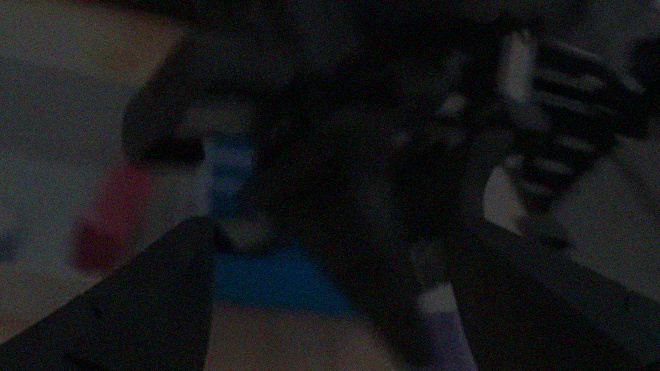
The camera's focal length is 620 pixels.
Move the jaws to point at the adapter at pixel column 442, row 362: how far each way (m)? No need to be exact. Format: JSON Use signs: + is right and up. {"right_m": 0.04, "up_m": -0.08}
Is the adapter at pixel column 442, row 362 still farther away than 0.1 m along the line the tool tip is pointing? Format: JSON {"result": false}
